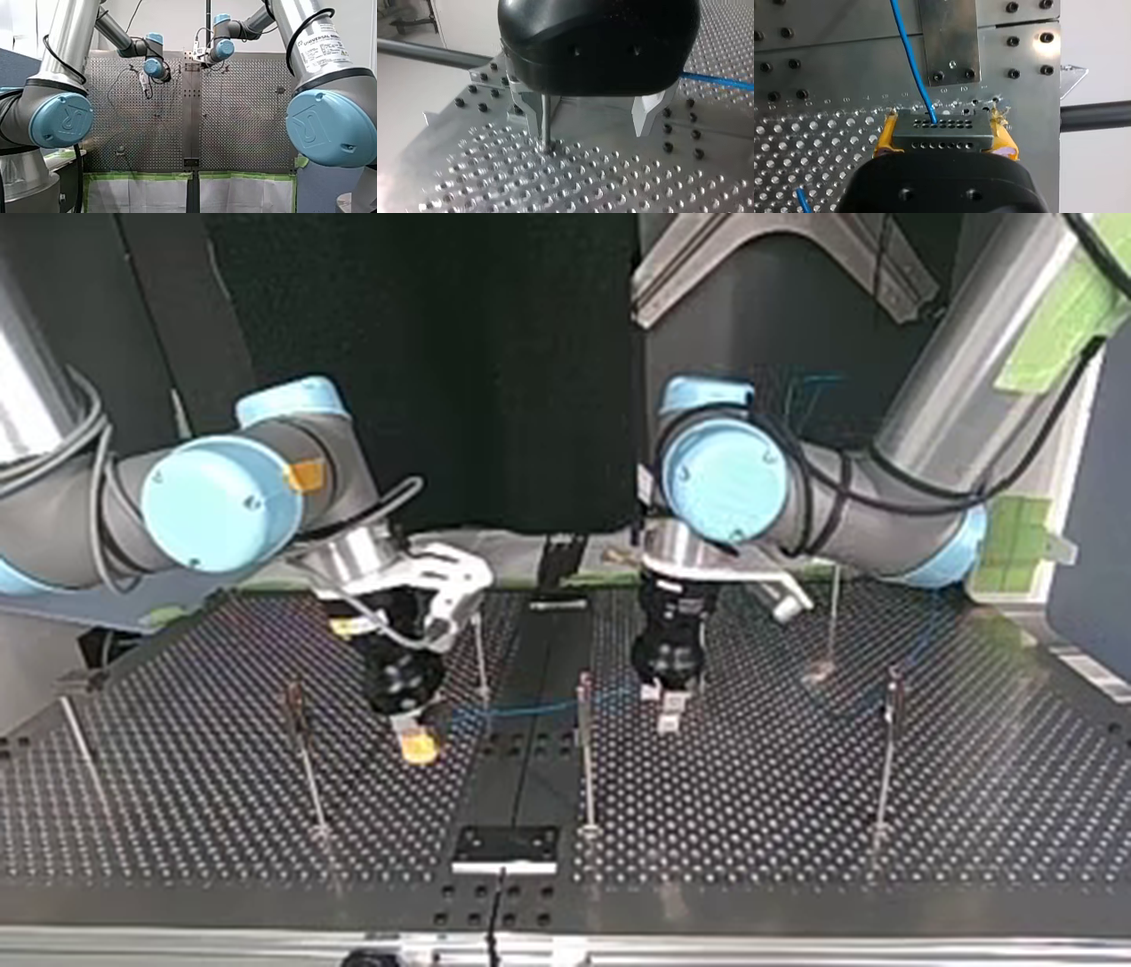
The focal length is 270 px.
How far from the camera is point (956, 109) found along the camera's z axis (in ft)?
0.927

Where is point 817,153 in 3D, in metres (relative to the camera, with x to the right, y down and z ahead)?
(-0.137, 0.044, 0.292)

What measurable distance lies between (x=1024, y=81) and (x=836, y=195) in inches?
9.56

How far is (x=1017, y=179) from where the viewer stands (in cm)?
8.0

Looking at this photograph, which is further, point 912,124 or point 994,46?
point 994,46

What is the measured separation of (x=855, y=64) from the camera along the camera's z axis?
266 mm

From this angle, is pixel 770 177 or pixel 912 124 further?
pixel 770 177

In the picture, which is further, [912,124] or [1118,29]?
[1118,29]

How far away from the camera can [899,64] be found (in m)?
0.266

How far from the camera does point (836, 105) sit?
277 mm

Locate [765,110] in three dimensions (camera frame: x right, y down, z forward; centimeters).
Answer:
(-18.7, -0.4, 28.2)

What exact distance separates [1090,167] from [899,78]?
0.246 metres

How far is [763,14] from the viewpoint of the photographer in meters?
0.257

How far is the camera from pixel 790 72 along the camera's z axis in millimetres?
270

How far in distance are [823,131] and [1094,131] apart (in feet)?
0.992

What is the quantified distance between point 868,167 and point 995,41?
0.720 feet

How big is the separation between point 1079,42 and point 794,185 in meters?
0.350

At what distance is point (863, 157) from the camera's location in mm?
291

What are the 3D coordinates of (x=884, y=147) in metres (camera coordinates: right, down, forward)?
(-0.024, 0.014, 0.111)

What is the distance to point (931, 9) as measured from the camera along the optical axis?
25.6 centimetres

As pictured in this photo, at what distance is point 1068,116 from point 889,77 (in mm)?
199
